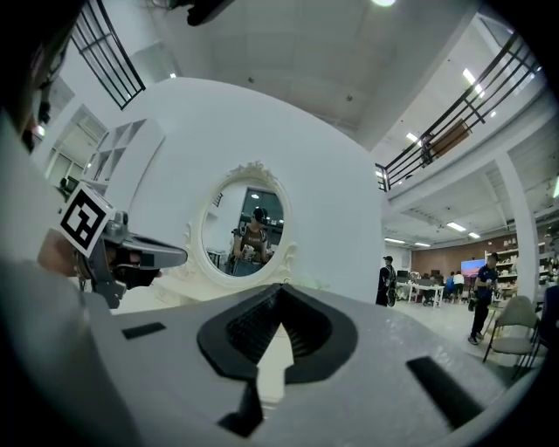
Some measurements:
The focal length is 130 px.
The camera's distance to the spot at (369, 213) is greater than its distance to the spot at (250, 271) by 13.7 centimetres.
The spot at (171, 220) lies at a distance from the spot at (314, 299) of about 88.1 centimetres.
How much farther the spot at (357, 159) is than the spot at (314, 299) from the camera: 83.4 centimetres.
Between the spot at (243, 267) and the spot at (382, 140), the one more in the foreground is the spot at (243, 267).
